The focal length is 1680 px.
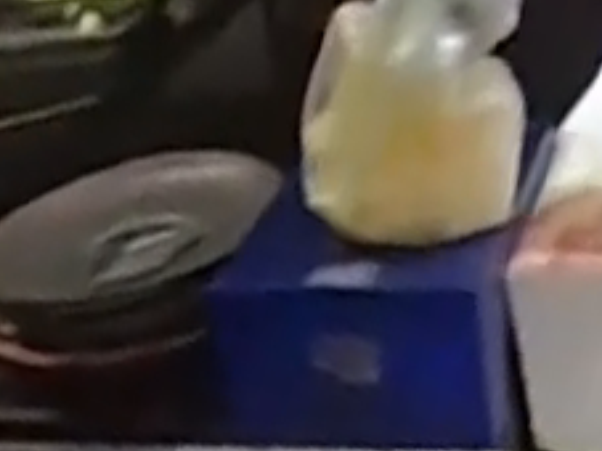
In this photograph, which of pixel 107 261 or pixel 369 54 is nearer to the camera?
pixel 369 54

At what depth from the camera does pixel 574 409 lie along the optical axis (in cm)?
56.1

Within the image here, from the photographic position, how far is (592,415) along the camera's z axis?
55.9 cm

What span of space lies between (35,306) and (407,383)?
16.2 cm

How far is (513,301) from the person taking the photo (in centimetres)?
55.4

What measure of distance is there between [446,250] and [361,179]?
0.036 m

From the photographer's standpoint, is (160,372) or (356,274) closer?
(356,274)

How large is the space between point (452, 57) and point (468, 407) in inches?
4.40

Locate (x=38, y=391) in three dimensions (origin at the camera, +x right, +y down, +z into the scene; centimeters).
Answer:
(-9.6, 6.1, 62.2)

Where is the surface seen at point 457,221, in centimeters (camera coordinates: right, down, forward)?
(5.0, -0.1, 53.8)

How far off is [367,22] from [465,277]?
3.40 inches

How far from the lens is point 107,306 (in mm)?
620

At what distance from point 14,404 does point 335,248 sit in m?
0.153

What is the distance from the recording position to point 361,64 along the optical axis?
0.534 metres

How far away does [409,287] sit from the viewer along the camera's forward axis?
1.714ft

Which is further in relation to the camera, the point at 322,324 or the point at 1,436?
the point at 1,436

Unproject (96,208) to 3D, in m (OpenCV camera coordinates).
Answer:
(-0.079, -0.007, 0.658)

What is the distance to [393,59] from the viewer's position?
1.695 ft

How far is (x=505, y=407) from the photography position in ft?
1.796

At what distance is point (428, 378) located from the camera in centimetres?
53.2
